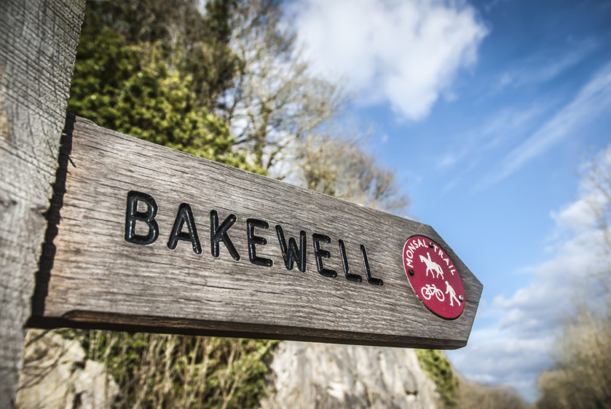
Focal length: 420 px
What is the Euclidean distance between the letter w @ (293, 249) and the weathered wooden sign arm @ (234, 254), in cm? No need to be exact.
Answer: My estimate is 7cm.
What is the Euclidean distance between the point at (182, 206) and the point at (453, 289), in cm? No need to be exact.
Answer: My estimate is 37cm.
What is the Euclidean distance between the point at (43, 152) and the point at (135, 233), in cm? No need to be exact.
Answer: My estimate is 9cm.
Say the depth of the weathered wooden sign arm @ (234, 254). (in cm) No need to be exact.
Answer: It's roughly 41cm from the lens.
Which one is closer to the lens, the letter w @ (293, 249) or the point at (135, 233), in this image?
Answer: I'd say the point at (135, 233).
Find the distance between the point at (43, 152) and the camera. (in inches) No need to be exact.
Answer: About 13in.
